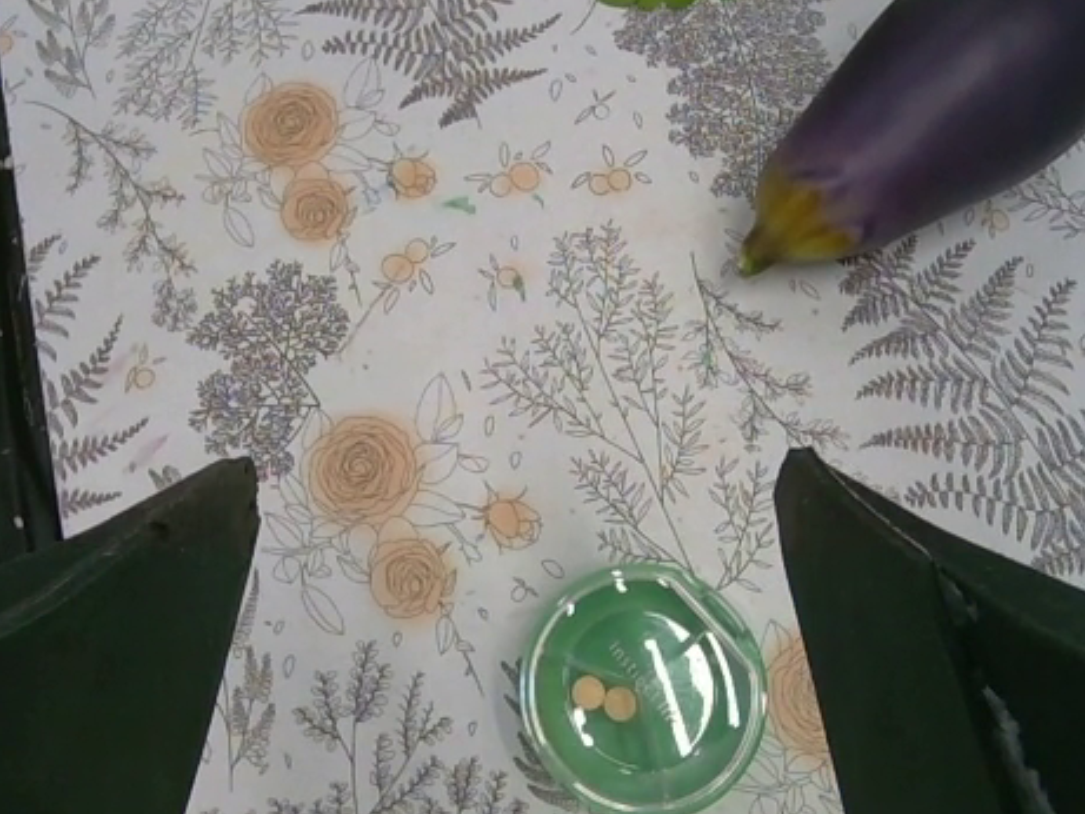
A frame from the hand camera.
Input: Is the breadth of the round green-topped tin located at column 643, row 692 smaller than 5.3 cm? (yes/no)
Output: No
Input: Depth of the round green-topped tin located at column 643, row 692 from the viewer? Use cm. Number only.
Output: 28.6
